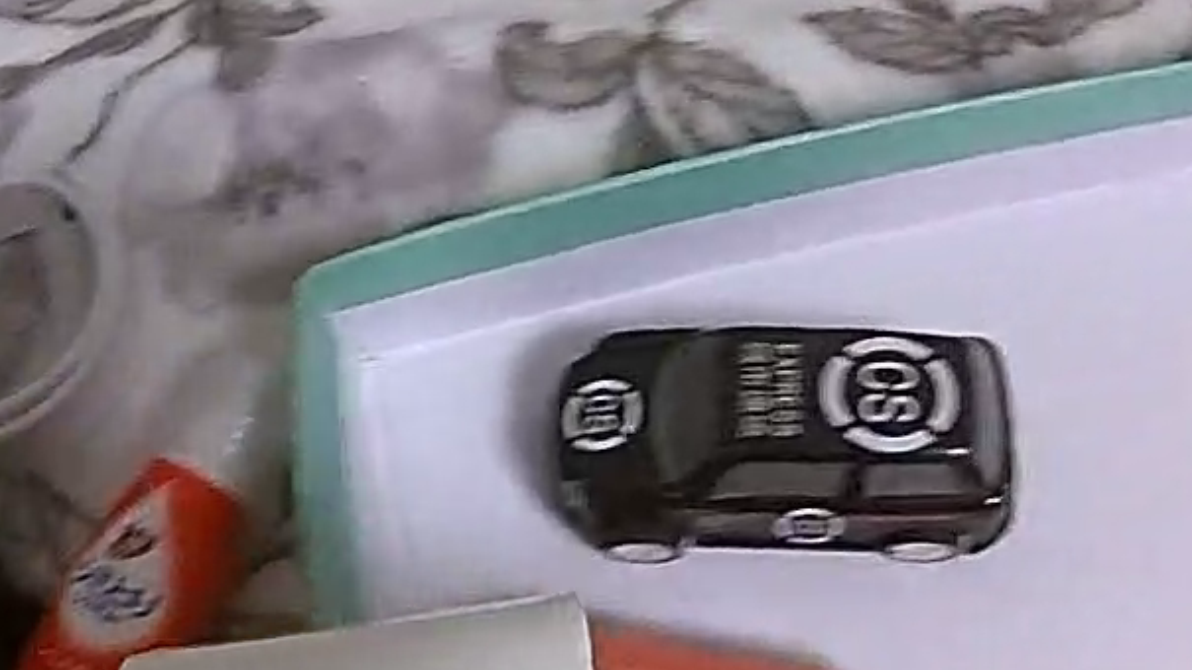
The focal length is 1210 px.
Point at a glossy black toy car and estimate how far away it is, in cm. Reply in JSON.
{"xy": [688, 436], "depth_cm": 17.1}
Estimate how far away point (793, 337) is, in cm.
16.7
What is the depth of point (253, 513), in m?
0.20
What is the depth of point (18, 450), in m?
0.22
